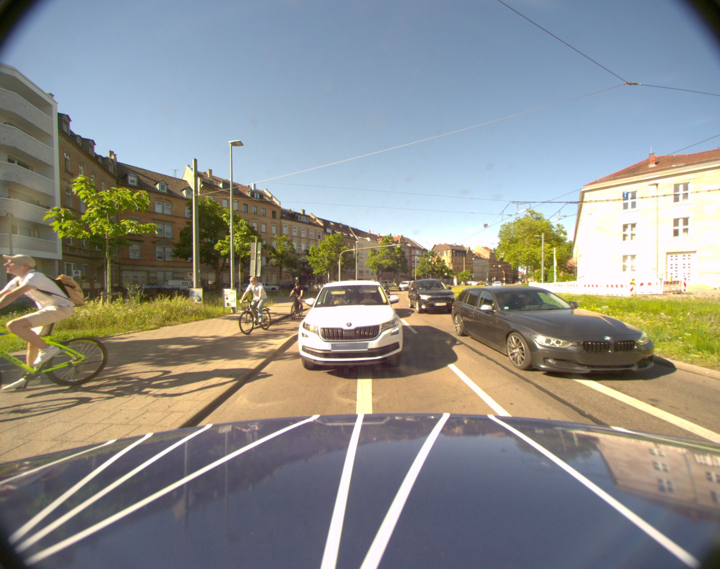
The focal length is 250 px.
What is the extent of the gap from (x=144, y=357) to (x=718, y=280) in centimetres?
4387

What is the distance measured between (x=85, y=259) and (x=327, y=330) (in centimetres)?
3805

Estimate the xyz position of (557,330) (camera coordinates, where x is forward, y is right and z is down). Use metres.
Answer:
(4.12, 3.21, 0.71)

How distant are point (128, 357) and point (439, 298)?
10541mm

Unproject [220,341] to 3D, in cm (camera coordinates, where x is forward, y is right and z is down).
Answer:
(747, -418, 159)

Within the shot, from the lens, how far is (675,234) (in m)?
27.1

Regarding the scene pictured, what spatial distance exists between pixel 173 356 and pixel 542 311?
26.9ft

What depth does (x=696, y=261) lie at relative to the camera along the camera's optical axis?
25429 mm

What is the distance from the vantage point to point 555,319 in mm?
4721

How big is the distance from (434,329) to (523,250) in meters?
55.1

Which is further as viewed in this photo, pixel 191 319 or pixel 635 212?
pixel 635 212

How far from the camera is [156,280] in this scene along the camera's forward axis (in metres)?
38.8

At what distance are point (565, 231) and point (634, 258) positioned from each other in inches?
1161

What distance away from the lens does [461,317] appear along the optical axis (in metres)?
6.58

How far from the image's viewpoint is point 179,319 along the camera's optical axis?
10.1 meters

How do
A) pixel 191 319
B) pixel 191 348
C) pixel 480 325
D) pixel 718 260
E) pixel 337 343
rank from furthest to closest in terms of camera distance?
pixel 718 260
pixel 191 319
pixel 191 348
pixel 480 325
pixel 337 343

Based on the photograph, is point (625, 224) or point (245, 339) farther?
point (625, 224)

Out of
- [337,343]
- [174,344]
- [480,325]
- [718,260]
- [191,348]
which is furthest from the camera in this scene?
[718,260]

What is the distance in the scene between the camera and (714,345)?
5171 millimetres

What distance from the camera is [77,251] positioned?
2631 centimetres

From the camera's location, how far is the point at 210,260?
32.8m

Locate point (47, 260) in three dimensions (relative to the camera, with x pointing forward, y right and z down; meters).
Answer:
(23.36, -29.05, -2.51)
